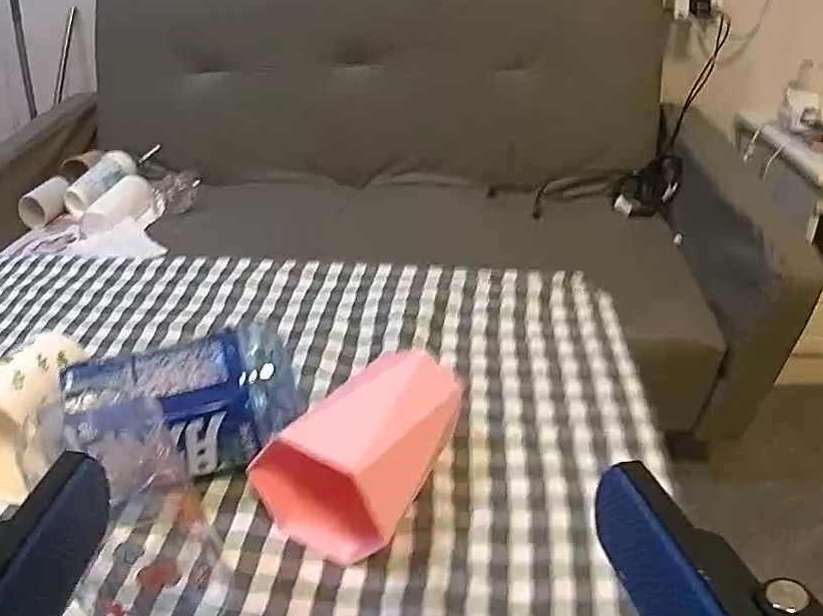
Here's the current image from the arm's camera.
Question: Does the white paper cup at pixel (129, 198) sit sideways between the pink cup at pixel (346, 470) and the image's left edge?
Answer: yes

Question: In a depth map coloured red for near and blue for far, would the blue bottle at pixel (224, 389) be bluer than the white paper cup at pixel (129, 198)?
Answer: no

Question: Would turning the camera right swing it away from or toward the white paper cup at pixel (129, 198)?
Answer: away from

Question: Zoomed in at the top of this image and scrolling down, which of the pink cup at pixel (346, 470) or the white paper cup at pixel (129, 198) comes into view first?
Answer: the white paper cup

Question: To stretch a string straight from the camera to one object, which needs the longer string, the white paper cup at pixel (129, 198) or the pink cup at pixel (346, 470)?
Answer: the white paper cup

